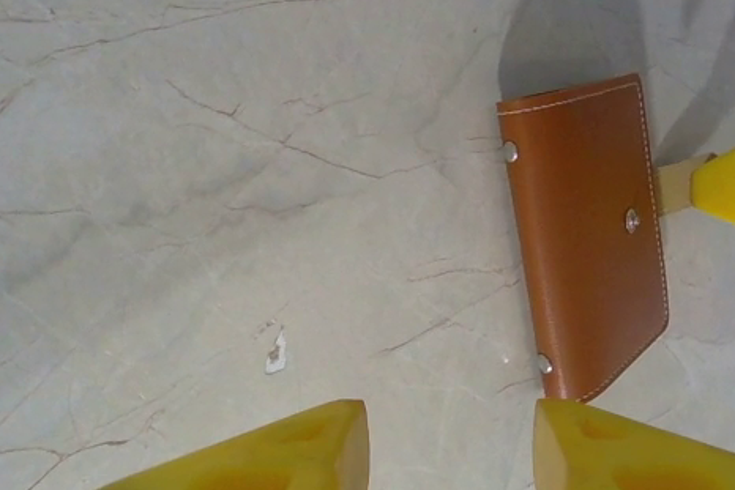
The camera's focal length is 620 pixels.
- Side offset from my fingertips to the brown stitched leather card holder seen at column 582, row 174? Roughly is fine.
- Right by 0.05 meters.
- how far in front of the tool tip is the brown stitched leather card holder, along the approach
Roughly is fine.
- 0.12 meters.
